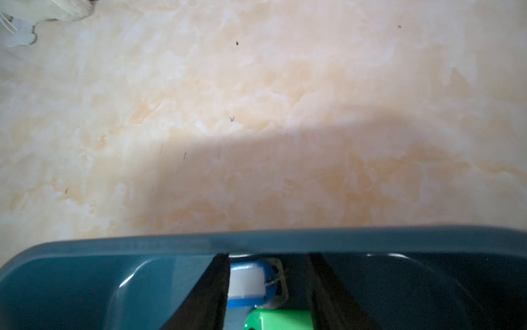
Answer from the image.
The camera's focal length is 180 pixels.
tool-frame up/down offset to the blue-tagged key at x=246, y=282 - down: 0.021 m
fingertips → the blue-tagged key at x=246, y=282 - 1 inch
